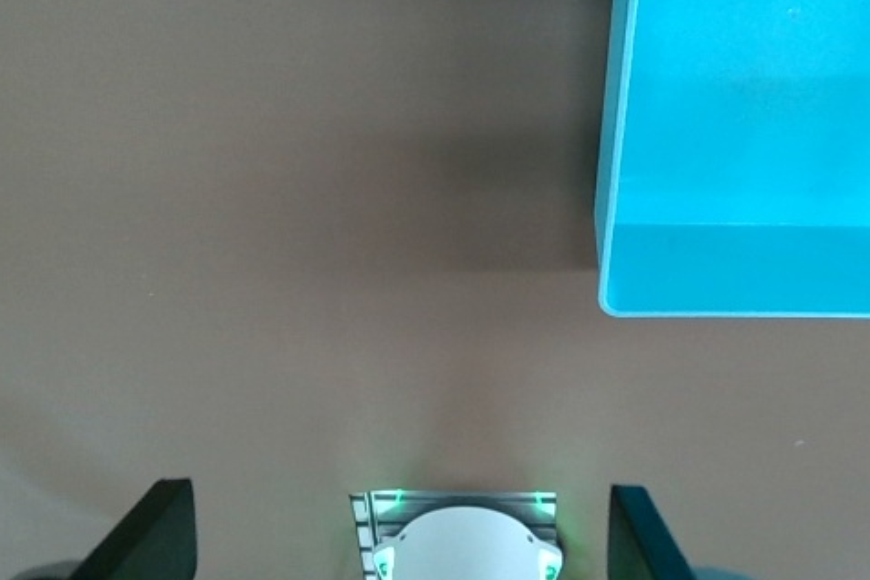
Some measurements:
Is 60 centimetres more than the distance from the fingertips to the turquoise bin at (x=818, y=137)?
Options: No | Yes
Yes
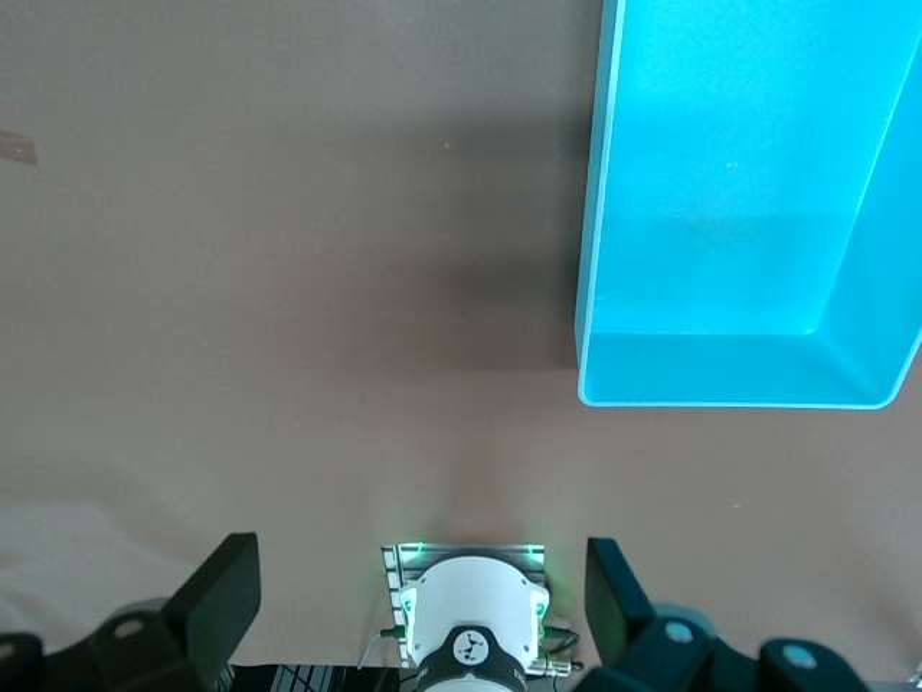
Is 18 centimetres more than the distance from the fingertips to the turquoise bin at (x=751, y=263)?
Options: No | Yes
No
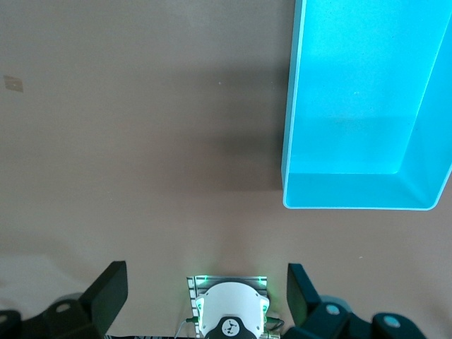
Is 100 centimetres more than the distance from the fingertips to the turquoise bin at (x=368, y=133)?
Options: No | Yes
Yes
